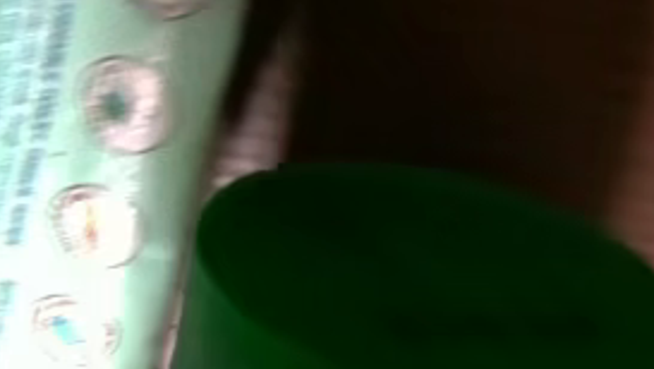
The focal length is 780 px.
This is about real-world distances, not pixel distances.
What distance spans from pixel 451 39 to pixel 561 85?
20 mm

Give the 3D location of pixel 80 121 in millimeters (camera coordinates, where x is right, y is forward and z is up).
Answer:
(-31, 105, 8)

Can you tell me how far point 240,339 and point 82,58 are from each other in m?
0.043

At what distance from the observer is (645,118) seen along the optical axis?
12.8cm

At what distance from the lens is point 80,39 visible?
101mm

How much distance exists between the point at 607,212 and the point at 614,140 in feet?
0.044

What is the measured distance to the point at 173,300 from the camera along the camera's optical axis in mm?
123

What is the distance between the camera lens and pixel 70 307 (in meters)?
0.118

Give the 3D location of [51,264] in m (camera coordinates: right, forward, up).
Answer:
(-0.038, 0.115, -0.011)

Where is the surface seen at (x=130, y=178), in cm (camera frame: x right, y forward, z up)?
(-2.6, 10.8, 0.1)

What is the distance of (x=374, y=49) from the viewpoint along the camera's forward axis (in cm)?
12.6

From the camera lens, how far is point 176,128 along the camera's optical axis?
10.4 cm

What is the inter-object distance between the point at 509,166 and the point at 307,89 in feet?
0.120

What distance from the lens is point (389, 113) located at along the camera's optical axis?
0.130m

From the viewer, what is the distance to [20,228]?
4.47 inches

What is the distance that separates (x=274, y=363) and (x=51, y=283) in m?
0.051

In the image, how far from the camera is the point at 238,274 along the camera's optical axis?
87mm
